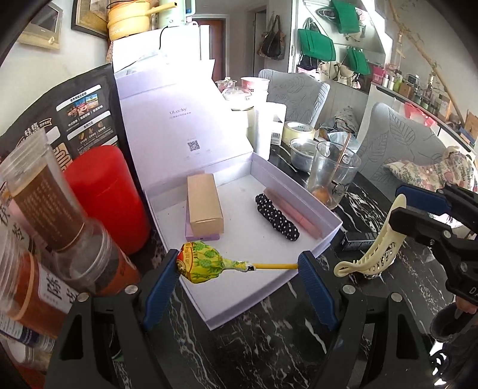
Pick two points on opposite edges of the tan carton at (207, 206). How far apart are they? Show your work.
Real span ≈ 4.6 cm
Edges: (187, 210), (220, 204)
Apparent span = √((220 − 187)² + (210 − 204)²) = 34 px
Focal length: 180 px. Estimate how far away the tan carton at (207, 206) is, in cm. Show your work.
Distance = focal length × real span ÷ apparent span = 180 × 4.6 ÷ 34 = 24.4 cm
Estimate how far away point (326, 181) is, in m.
0.277
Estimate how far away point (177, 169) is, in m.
0.295
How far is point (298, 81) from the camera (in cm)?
64.1
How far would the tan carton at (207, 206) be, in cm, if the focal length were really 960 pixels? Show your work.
Distance = focal length × real span ÷ apparent span = 960 × 4.6 ÷ 34 = 129.9 cm
